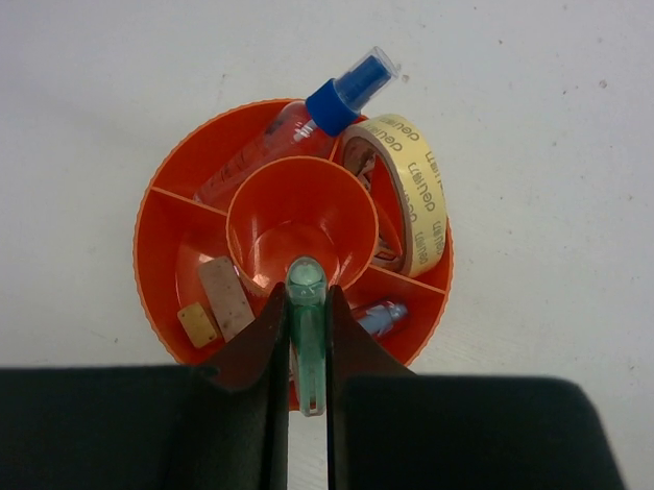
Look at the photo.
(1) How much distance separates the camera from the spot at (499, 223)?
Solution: ~30.6 cm.
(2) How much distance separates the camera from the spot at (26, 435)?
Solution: ~3.1 cm.
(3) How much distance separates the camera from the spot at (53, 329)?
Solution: ~25.1 cm.
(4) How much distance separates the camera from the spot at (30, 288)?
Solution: ~25.5 cm.
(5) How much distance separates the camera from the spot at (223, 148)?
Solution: ~21.1 cm.
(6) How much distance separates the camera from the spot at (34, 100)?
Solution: ~28.8 cm.
